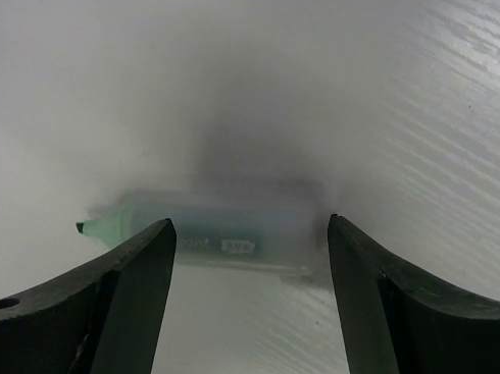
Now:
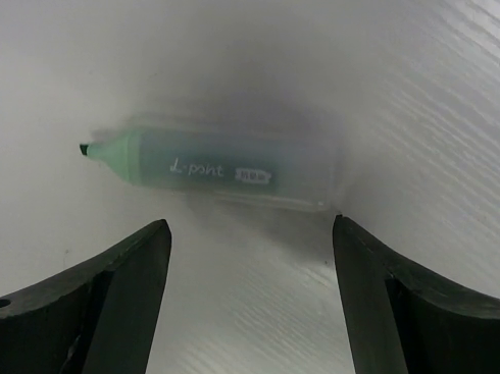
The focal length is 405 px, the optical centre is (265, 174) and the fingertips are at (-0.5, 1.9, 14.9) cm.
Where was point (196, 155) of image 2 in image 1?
[184, 228]
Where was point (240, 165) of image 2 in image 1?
[225, 236]
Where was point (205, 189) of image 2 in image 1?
[195, 259]
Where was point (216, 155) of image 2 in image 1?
[203, 226]
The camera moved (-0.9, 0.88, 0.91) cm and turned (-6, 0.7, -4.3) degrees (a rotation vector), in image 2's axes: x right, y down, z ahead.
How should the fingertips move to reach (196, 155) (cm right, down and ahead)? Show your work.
In image 1: (184, 228)
Lens distortion: small
With the camera's turn undone = (184, 228) rotated by (6, -0.7, 4.3) degrees = (177, 179)
Parallax in y = 179 - 155 = 24 px
Pixels from centre = 179 - 174 = 5 px
Depth = (focal length * move down - pixels from centre * move ahead) / parallax = (405 * 0.88 - 5 * 0.91) / 24 = (356.4 - 4.55) / 24 = 351.85 / 24 = 14.7 cm
Right of the camera = (x - centre x) * depth / focal length = (196 - 265) * 14.7 / 405 = -2.5 cm
Down from the camera = (y - centre y) * depth / focal length = (155 - 174) * 14.7 / 405 = -0.7 cm
From the fingertips = (right, down, depth) - fingertips = (-2.5, -0.7, 14.7) - (-0.5, 1.9, 14.9) = (-2.0, -2.6, -0.2) cm
Would closing now pinch that exact spot? no
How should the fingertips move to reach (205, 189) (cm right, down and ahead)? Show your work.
In image 1: (195, 259)
Lens distortion: small
With the camera's turn undone = (195, 259) rotated by (6, -0.7, 4.3) degrees = (187, 210)
Parallax in y = 210 - 189 = 21 px
Pixels from centre = 210 - 174 = 36 px
Depth = (focal length * move down - pixels from centre * move ahead) / parallax = (405 * 0.88 - 36 * 0.91) / 21 = (356.4 - 32.76) / 21 = 323.64 / 21 = 15.4 cm
Right of the camera = (x - centre x) * depth / focal length = (205 - 265) * 15.4 / 405 = -2.3 cm
Down from the camera = (y - centre y) * depth / focal length = (189 - 174) * 15.4 / 405 = 0.6 cm
From the fingertips = (right, down, depth) - fingertips = (-2.3, 0.6, 15.4) - (-0.5, 1.9, 14.9) = (-1.8, -1.3, 0.5) cm
Would closing now pinch that exact spot? maybe
